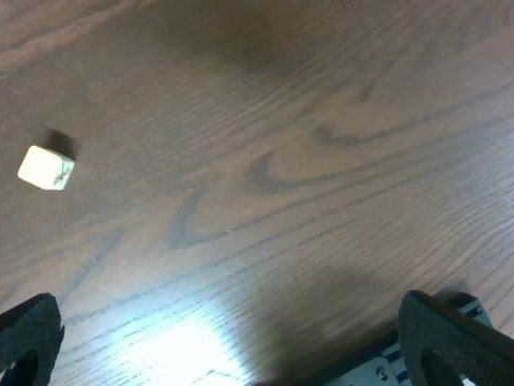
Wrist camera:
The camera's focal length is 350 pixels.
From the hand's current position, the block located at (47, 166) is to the left.
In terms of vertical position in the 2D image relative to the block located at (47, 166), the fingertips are further down.
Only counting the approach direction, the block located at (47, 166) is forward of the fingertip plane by 21 cm.
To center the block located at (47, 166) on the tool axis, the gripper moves 15 cm to the left and 3 cm down.
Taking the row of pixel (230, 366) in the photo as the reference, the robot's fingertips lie above it.
